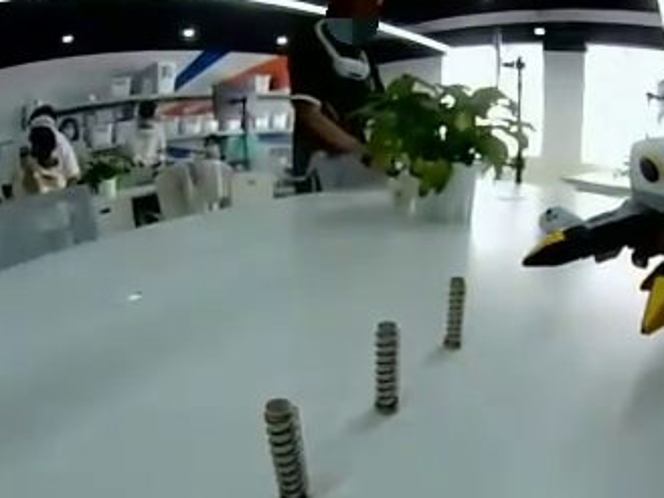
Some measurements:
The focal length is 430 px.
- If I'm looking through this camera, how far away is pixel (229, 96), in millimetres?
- 4151 millimetres
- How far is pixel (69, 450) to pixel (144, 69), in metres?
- 4.977 metres
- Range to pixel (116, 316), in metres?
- 0.464 metres
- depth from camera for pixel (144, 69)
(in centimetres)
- 423.5 centimetres
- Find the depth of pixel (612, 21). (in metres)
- 3.532 metres
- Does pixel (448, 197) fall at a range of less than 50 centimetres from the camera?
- No
